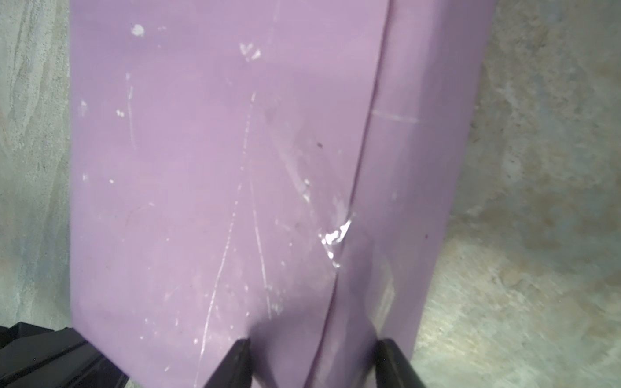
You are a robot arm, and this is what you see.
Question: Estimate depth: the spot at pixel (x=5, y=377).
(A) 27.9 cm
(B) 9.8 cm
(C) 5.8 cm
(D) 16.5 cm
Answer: (D) 16.5 cm

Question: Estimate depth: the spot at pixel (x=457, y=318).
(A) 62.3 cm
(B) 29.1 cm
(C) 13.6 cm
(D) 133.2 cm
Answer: (C) 13.6 cm

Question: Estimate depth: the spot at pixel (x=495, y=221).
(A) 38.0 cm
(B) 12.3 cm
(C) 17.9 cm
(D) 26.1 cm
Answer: (B) 12.3 cm

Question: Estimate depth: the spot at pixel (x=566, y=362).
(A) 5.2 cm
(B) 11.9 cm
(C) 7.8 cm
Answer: (B) 11.9 cm

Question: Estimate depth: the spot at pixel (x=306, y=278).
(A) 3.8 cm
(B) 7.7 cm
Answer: (B) 7.7 cm

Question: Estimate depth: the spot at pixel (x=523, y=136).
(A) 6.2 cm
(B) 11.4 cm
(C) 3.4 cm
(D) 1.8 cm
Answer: (B) 11.4 cm

